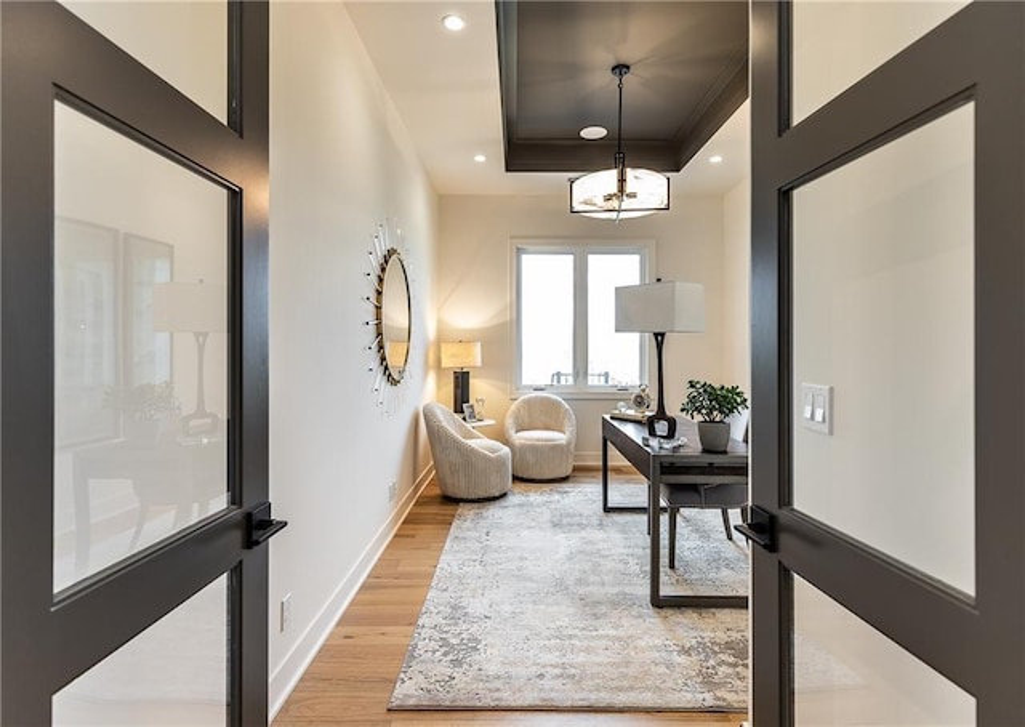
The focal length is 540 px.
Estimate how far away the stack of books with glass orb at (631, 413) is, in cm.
383.8
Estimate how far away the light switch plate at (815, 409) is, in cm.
116.9
